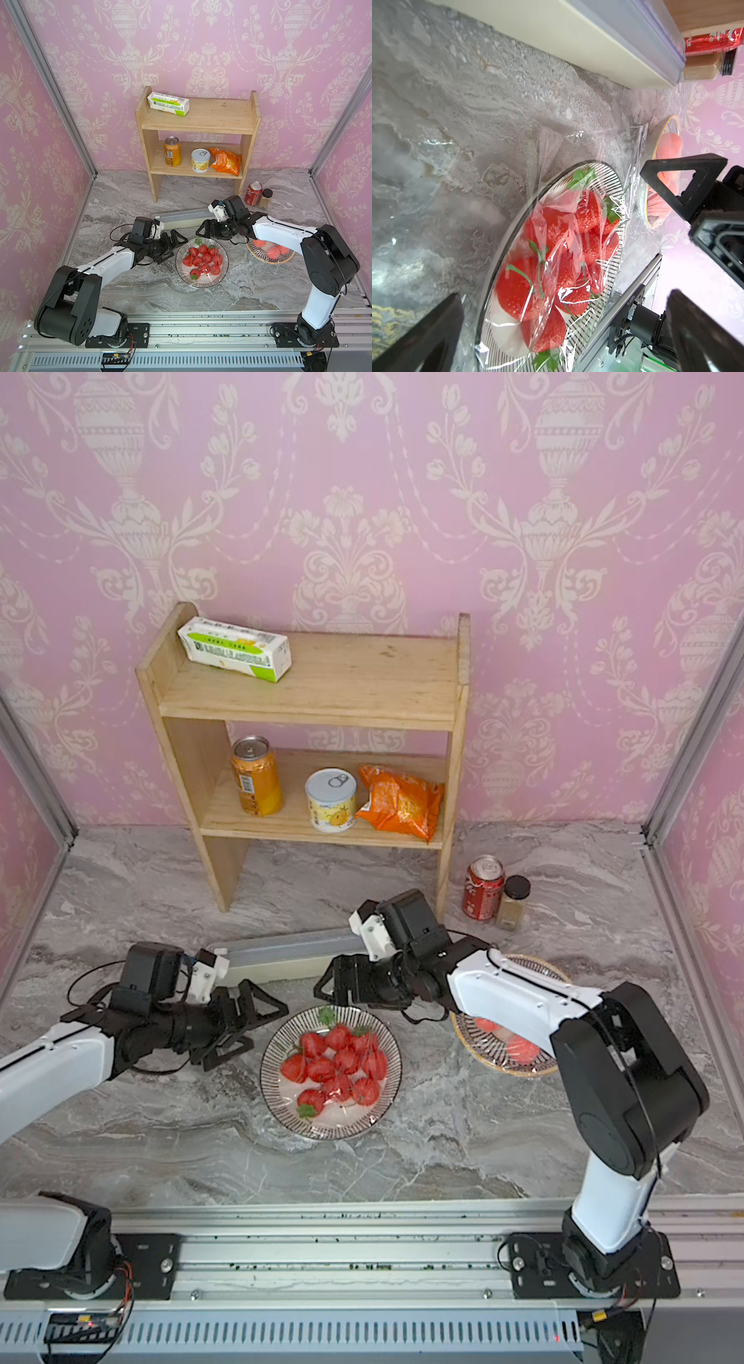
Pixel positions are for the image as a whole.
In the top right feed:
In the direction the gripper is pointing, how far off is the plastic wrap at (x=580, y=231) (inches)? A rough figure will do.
3 in
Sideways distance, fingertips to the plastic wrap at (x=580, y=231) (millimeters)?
right: 13 mm
